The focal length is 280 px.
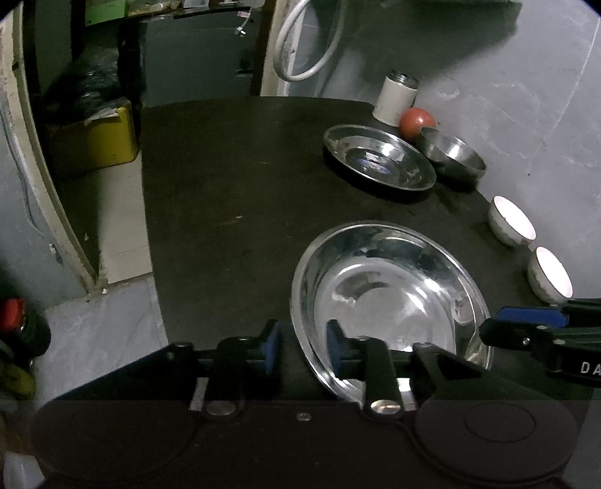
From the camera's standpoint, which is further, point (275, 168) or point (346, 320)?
point (275, 168)

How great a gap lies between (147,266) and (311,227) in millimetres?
1001

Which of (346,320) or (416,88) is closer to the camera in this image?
(346,320)

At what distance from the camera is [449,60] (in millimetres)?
368

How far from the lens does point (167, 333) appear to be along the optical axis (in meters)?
0.174

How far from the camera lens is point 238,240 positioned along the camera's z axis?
0.238 metres

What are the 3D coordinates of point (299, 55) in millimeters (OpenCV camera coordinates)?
(-12, -553, 628)

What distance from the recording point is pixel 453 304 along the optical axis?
204mm

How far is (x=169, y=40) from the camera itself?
66.4 centimetres

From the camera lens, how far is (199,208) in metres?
0.252

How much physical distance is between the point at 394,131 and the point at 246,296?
44.1cm

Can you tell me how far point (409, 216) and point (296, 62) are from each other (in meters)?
0.610

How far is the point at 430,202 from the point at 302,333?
278 mm

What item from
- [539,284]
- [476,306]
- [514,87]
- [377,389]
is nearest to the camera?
[377,389]

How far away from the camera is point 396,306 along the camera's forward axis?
207 mm

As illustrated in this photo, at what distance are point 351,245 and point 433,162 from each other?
0.255 m

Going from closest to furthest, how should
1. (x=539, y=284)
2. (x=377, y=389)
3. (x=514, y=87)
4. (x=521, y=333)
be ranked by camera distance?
(x=377, y=389) < (x=521, y=333) < (x=539, y=284) < (x=514, y=87)

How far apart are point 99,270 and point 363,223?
1162 millimetres

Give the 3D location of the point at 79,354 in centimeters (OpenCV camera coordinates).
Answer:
(-81.2, 35.4, 72.8)

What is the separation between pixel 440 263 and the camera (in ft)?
0.709

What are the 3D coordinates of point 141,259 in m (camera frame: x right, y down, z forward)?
(-0.680, 0.012, 1.039)

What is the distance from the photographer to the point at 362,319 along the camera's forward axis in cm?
19.6

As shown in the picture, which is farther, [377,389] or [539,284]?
[539,284]
